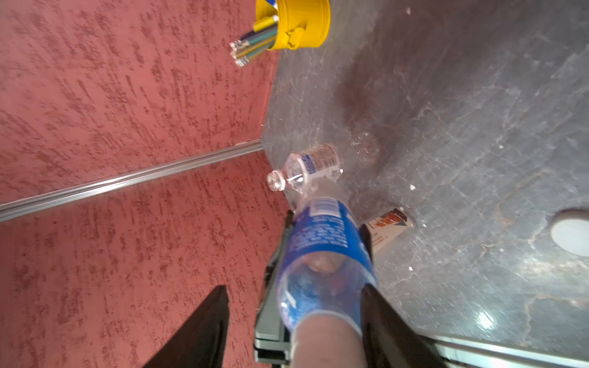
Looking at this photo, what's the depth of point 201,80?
57.9 cm

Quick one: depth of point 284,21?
35.6 cm

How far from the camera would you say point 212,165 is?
87.9 cm

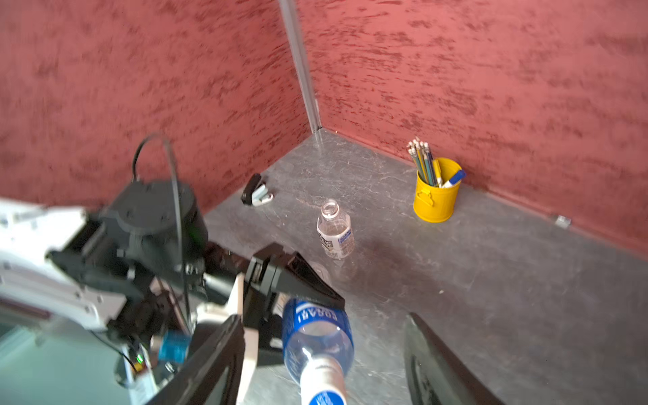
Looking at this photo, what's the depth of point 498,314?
41.3 cm

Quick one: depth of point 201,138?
70.6 cm

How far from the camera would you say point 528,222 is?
51.1 cm

